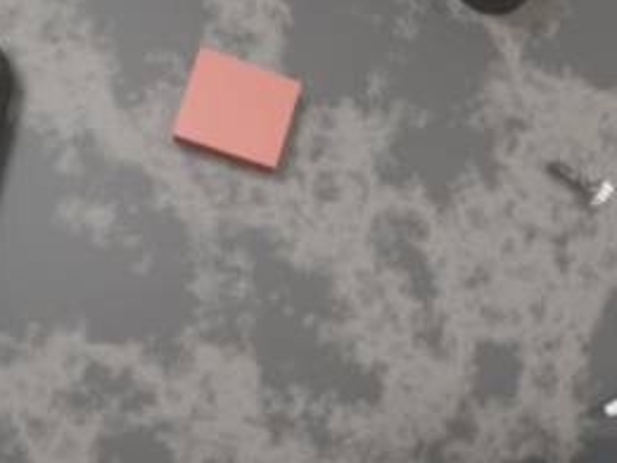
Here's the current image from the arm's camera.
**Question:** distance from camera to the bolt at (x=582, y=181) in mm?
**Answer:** 272 mm

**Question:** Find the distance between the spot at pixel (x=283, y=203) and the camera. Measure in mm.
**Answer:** 266 mm

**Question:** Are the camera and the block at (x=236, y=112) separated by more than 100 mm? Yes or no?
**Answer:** yes

